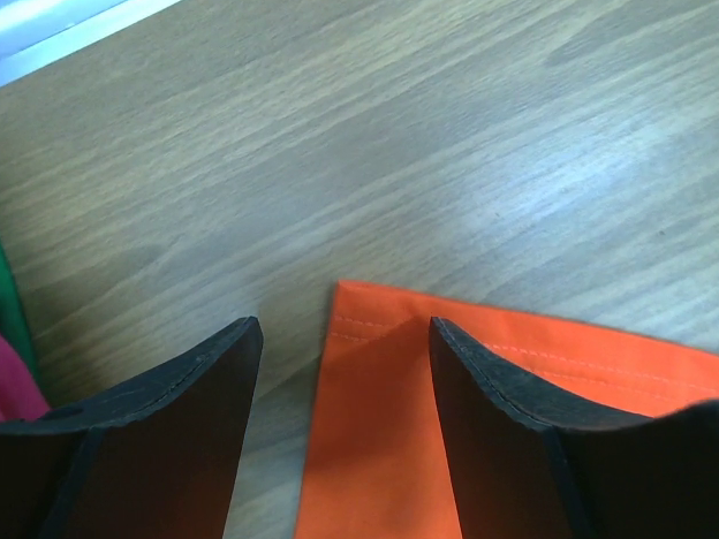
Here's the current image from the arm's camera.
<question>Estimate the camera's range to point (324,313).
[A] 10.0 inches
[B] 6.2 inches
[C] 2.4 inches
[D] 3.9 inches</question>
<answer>[B]</answer>
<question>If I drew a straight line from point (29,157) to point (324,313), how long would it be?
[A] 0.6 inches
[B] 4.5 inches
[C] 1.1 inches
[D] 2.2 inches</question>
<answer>[B]</answer>
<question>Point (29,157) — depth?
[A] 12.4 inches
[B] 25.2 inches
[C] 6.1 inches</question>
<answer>[C]</answer>
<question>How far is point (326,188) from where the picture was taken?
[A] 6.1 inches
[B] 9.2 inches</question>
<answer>[A]</answer>
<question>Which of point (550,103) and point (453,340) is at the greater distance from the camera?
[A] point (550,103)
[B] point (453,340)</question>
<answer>[A]</answer>
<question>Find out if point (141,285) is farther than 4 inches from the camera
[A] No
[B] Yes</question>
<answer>[B]</answer>
